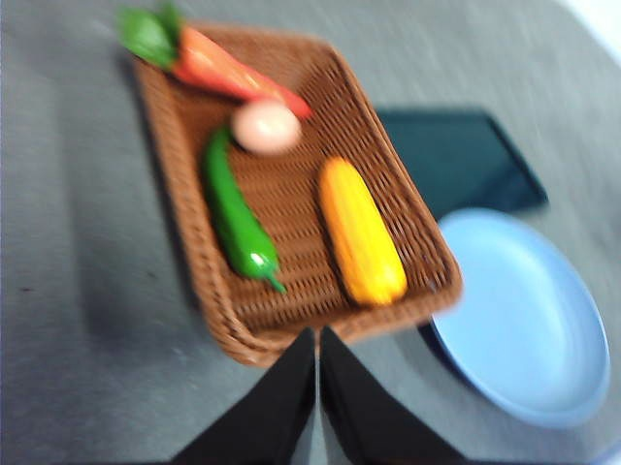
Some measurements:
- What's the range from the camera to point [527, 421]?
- About 0.369 m.
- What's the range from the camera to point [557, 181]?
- About 0.577 m.
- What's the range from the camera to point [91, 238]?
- About 0.316 m.
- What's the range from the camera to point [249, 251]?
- About 0.307 m.
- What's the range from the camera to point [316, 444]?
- About 0.298 m.
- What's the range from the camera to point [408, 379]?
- About 0.349 m.
